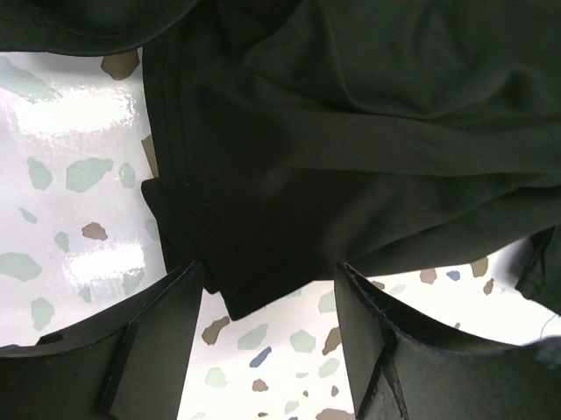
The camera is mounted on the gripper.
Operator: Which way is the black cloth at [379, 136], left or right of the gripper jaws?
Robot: I'd say right.
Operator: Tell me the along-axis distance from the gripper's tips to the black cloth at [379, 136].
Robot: 1.9in or so.
